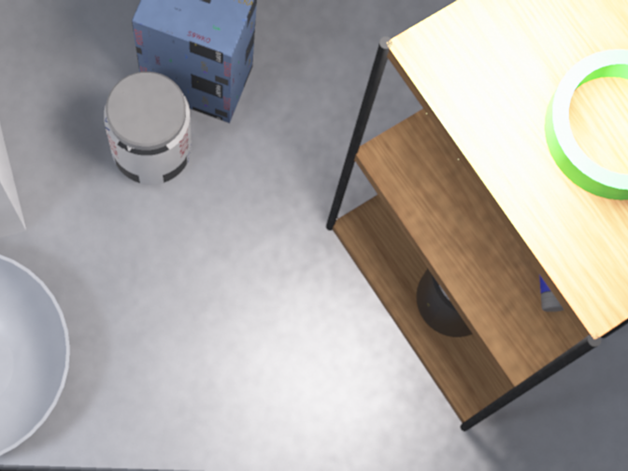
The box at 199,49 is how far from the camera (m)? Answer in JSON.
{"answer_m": 1.16}
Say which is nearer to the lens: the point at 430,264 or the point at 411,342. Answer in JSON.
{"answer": "point at 430,264"}
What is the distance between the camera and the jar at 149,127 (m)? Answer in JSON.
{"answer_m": 1.19}
